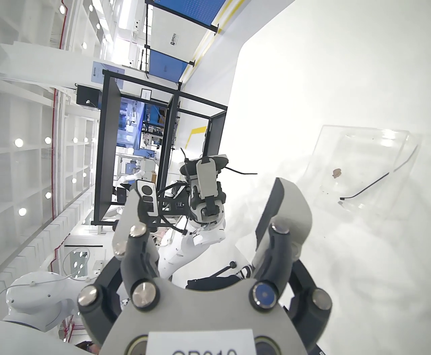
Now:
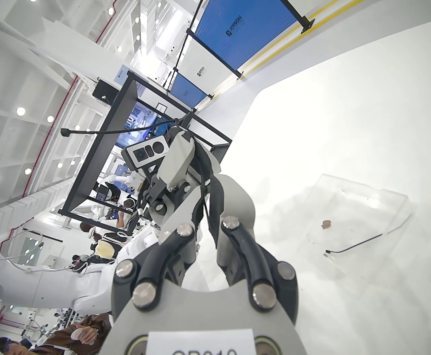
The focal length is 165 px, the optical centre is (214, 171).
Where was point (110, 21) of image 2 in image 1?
[65, 20]
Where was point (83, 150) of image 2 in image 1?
[88, 160]
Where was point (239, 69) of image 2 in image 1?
[213, 22]
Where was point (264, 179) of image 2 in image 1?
[268, 142]
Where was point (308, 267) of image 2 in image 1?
[325, 216]
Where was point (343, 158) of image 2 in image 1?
[342, 103]
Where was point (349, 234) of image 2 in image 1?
[359, 178]
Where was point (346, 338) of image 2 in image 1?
[371, 270]
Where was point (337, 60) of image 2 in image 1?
out of view
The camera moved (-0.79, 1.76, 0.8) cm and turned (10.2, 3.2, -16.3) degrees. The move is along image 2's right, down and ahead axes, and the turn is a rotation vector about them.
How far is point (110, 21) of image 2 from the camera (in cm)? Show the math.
In image 1: (65, 20)
Lens distortion: too large to triangulate
Estimated depth ≈ 333.6 cm
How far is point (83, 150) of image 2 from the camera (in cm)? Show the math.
In image 1: (88, 160)
Lens distortion: too large to triangulate
Estimated depth ≈ 436.6 cm
